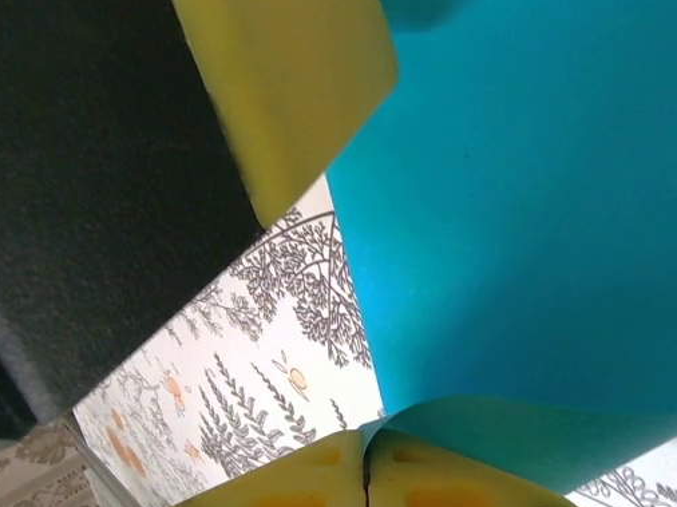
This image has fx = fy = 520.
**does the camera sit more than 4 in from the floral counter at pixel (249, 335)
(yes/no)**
yes

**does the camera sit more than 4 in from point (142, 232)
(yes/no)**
no

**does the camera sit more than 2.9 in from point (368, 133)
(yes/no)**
yes

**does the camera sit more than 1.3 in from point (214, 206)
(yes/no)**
yes

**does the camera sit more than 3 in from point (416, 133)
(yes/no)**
yes

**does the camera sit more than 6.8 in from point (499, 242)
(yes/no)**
no

